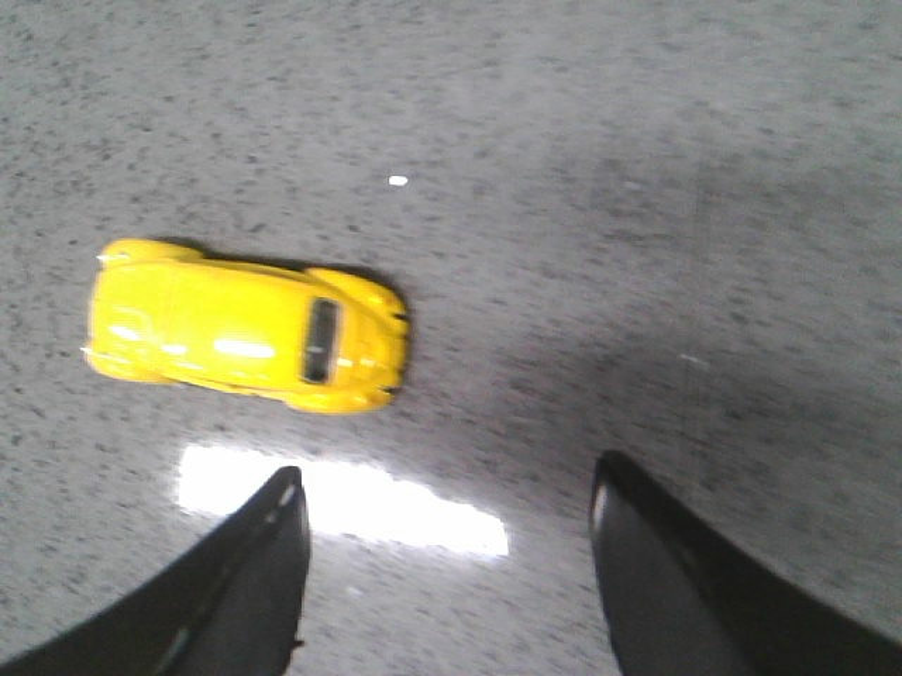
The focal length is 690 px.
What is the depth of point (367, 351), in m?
0.22
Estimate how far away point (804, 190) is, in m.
0.23
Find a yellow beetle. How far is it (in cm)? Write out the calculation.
Pixel: (312, 338)
Edge pixels: (91, 302), (403, 354)
Apparent size = sqrt((403 - 91)^2 + (354 - 302)^2) = 316 px
Actual size ≈ 10.3 cm
Depth = focal length * actual size / apparent size = 690 * 10.3 / 316 = 22.5 cm
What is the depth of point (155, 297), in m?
0.22
